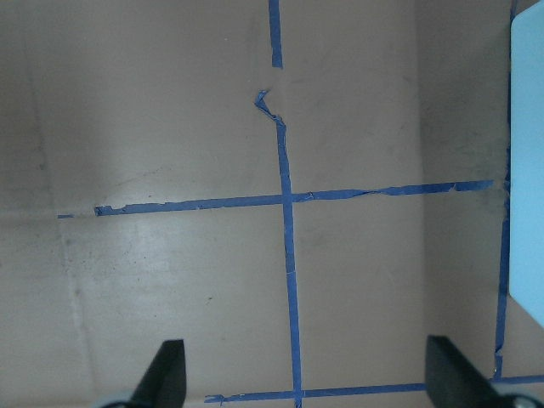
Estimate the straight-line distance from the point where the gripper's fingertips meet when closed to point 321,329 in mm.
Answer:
313

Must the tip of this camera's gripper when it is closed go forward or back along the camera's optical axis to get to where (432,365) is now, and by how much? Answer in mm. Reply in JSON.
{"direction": "back", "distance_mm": 20}

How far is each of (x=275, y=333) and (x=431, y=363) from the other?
337 mm

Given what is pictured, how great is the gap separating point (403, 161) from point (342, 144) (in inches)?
2.64

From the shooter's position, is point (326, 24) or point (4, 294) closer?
point (326, 24)

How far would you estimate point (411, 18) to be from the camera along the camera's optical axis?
15.27 inches

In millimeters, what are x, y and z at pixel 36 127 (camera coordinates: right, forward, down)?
(-253, 411, -77)

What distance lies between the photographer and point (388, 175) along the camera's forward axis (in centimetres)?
42.0

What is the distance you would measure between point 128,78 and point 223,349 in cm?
31.9

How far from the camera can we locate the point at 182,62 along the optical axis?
0.398 m

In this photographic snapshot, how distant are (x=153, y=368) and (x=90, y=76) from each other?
36.4cm

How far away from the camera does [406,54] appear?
0.395m

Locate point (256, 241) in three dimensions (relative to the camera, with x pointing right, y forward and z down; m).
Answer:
(-0.023, 0.436, 0.045)

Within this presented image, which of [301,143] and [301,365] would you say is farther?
[301,365]

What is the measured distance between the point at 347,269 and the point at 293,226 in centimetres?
7.9

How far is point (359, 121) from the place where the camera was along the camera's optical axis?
1.341 ft

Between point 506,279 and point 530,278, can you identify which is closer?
point 530,278

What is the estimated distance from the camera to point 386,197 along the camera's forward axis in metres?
0.425

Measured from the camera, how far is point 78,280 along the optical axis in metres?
0.446

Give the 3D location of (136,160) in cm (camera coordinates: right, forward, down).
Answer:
(-15.0, 41.8, -4.4)

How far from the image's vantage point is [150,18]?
389 mm

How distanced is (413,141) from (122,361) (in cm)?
41.8

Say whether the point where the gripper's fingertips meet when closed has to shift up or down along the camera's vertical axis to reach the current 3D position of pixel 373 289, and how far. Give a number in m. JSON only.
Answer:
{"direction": "down", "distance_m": 0.040}

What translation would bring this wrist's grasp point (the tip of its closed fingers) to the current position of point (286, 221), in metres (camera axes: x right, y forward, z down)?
(0.000, 0.272, -0.038)

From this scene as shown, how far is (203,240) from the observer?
1.431 ft
